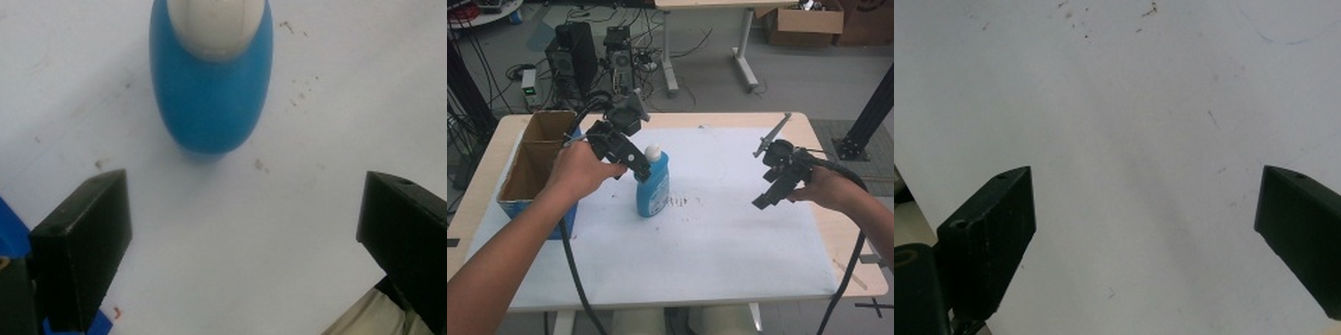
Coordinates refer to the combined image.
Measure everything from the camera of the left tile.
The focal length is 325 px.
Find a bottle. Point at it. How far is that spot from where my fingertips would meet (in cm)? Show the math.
Where the fingertips would meet: at (240, 200), depth ≈ 11.4 cm
Bottle: at (209, 73), depth ≈ 11.9 cm
Forward = object depth − fingertip depth = 11.9 − 11.4 = 0.5 cm
Right of the fingertips ≈ -1.1 cm
Down from the fingertips ≈ -4.6 cm
Total distance = √(forward² + right² + down²) = √(0.5² + (-1.1)² + (-4.6)²) = 4.8 cm
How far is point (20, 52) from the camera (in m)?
0.281
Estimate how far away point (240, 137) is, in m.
0.146
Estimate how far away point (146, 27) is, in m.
0.287
